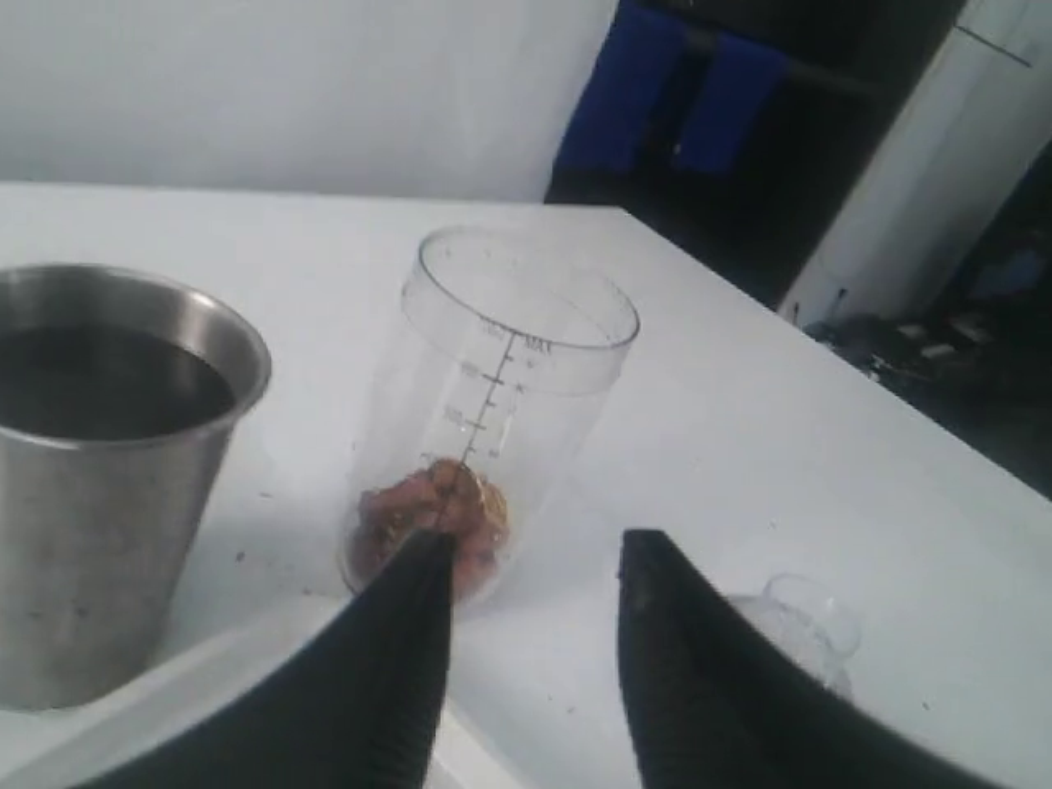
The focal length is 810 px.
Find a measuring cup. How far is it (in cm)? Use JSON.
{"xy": [502, 396], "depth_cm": 27.8}
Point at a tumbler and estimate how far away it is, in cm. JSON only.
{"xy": [107, 469], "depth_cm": 20.3}
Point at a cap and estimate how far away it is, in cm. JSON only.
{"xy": [793, 617], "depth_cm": 32.1}
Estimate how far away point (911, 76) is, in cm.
226.9
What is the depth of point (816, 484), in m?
0.566
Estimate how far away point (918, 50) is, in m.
2.224
